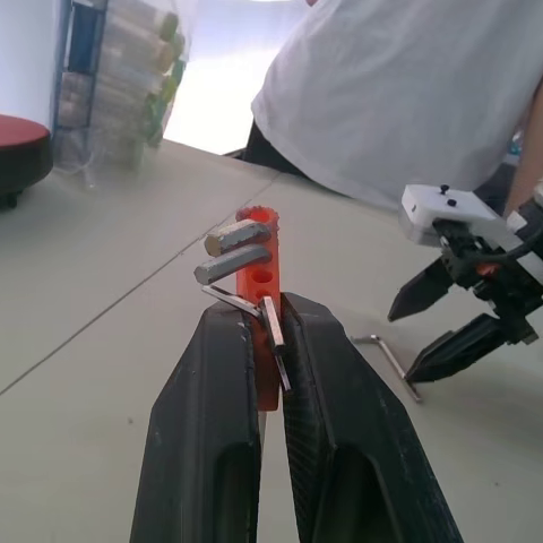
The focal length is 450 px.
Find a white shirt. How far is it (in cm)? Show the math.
Position in the image: (387, 95)
Opposite edges: (252, 104), (527, 104)
Size in the image = 527 - 252 = 275 px
Real size ≈ 39.2 cm
Depth = focal length * real size / size in the image = 450 * 39.2 / 275 = 64.1 cm
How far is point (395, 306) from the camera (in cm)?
36.2
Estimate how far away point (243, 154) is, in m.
0.81
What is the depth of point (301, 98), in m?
0.69
